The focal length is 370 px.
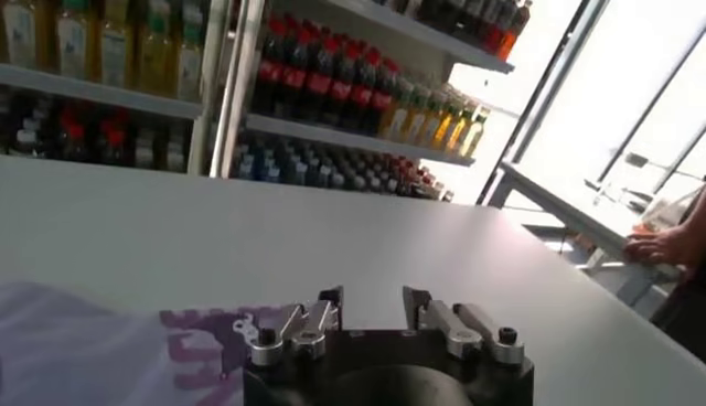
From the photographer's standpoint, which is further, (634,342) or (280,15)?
(280,15)

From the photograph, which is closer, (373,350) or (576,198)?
(373,350)

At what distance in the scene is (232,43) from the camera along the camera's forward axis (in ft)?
2.512

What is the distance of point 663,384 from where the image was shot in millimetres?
423

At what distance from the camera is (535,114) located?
2.242m

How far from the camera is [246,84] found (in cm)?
80.1

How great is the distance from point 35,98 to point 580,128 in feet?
9.474

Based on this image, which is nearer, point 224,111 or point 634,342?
point 634,342

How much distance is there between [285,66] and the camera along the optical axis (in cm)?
93.9

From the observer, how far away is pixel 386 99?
110.3cm

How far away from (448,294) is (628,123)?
309.1 centimetres

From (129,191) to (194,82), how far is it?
1.886ft

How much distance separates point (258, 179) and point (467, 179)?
124.3 centimetres

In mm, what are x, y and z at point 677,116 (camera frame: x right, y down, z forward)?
(2596, -739, 2884)

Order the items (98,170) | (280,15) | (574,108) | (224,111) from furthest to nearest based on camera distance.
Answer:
1. (574,108)
2. (280,15)
3. (224,111)
4. (98,170)

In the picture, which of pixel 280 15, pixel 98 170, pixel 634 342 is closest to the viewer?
pixel 98 170

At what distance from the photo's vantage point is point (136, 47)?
2.647 feet

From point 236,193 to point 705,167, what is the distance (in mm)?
4210

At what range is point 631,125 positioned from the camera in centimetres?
274.0

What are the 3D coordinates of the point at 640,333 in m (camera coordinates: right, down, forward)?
(0.406, 0.176, 0.510)

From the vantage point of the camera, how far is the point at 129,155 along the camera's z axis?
35.06 inches

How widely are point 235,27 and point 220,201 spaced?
51.0 centimetres

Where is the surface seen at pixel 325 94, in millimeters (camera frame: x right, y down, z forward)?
(-77, -324, 1031)
